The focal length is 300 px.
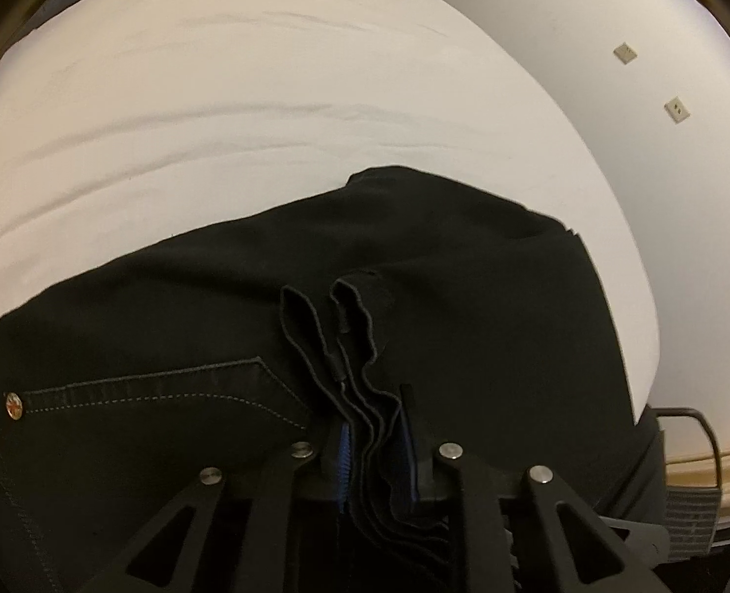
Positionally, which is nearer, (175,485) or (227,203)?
(175,485)

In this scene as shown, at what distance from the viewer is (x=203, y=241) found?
120mm

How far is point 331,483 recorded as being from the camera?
65 millimetres

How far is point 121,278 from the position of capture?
0.101m

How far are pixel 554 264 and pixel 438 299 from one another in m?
0.112

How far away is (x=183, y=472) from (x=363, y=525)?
0.073m

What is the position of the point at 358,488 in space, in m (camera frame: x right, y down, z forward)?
(-0.003, 0.070, 0.094)

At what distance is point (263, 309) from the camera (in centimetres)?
11.9

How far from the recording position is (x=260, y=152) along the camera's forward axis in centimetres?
16.0

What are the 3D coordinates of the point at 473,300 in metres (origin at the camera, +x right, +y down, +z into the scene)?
(0.056, 0.002, 0.148)

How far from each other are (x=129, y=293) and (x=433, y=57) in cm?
41.4

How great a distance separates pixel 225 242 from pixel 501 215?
0.168 meters

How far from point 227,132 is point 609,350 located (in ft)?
1.064

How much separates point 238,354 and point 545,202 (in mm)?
306

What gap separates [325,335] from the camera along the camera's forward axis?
0.116 meters

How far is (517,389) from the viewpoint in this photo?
0.146 meters

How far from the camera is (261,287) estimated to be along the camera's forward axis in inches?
4.69

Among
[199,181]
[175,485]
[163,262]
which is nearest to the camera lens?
[175,485]

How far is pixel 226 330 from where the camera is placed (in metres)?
0.111

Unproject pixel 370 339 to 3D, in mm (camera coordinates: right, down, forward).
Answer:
(2, 17, 119)

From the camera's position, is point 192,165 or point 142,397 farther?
point 192,165

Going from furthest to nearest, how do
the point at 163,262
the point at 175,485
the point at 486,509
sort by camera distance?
the point at 163,262, the point at 175,485, the point at 486,509

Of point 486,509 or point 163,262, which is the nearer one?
point 486,509
